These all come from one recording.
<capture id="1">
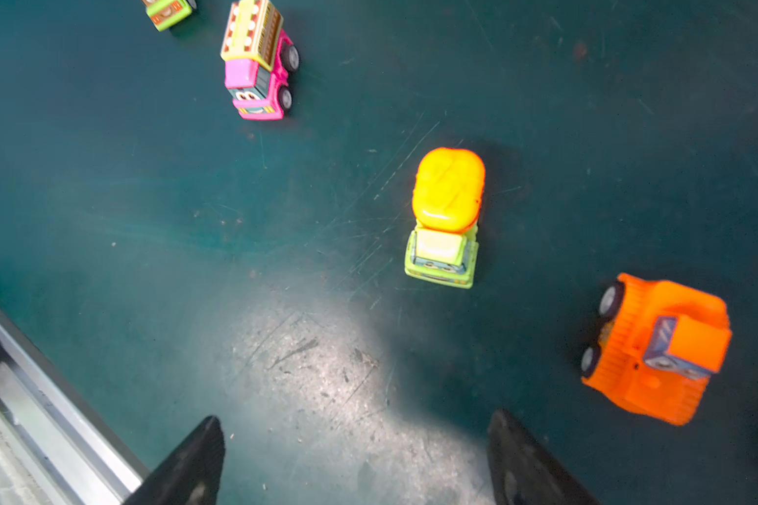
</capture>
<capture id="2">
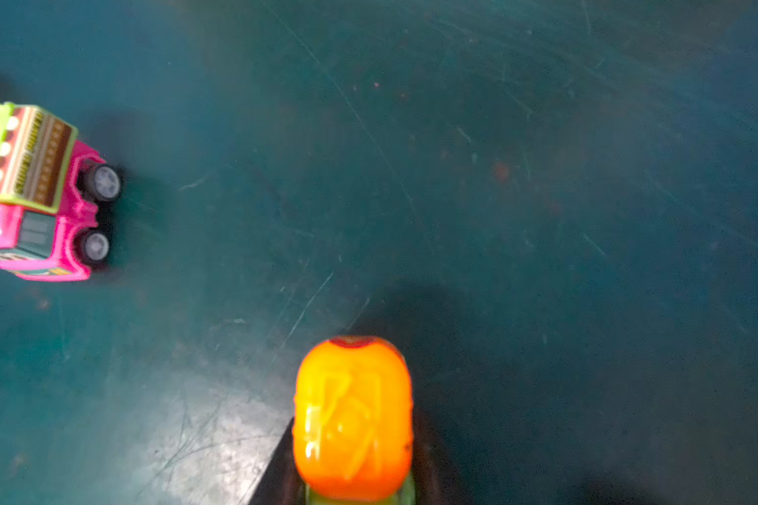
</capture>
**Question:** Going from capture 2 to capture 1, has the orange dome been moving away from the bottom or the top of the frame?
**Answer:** The bottom.

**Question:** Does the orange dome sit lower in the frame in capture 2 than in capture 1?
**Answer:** Yes.

